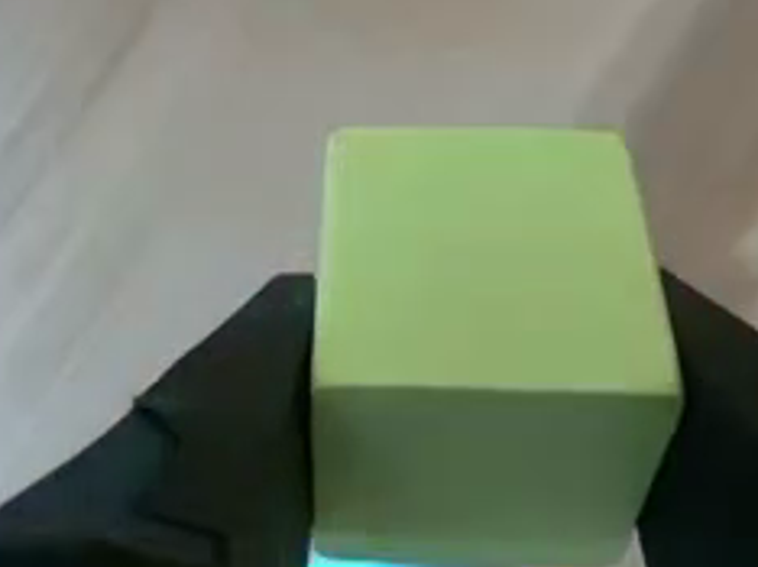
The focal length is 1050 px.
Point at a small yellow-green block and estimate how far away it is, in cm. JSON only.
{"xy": [487, 283], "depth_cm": 8.8}
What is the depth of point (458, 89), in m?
0.17
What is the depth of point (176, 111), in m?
0.16
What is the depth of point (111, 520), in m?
0.06
